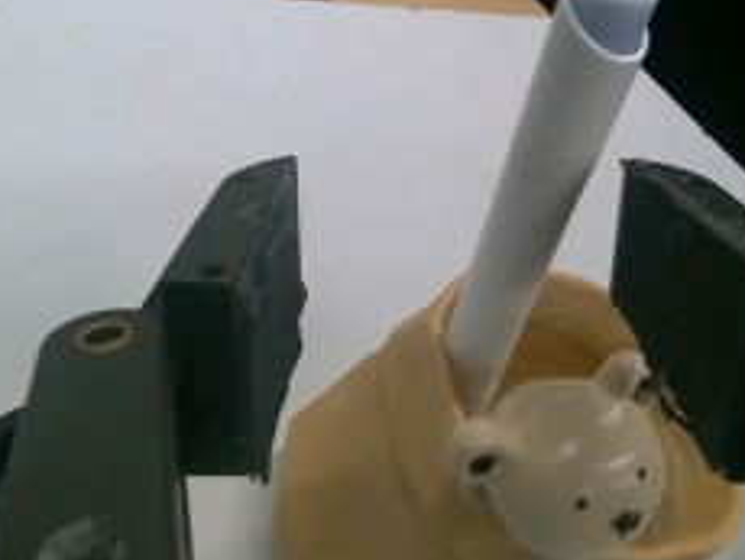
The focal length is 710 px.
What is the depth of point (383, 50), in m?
0.369
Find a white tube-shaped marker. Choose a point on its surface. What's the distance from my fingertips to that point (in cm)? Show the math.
Where the fingertips would meet: at (451, 216), depth ≈ 11.2 cm
White tube-shaped marker: at (597, 37), depth ≈ 8.8 cm
Forward = object depth - fingertip depth = 8.8 - 11.2 = -2.4 cm
Right of the fingertips ≈ 1.6 cm
Down from the fingertips ≈ -2.3 cm
Total distance = √(forward² + right² + down²) = √((-2.4)² + 1.6² + (-2.3)²) = 3.7 cm
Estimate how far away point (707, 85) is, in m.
1.106
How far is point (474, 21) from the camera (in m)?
0.449
